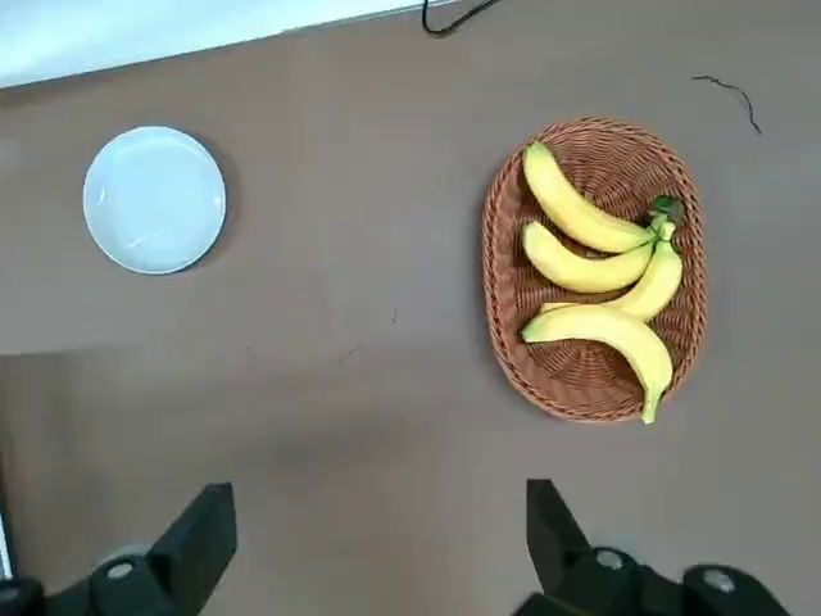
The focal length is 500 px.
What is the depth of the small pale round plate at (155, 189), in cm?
64.4
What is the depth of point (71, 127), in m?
0.649
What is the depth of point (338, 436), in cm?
64.8
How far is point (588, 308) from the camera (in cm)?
56.8
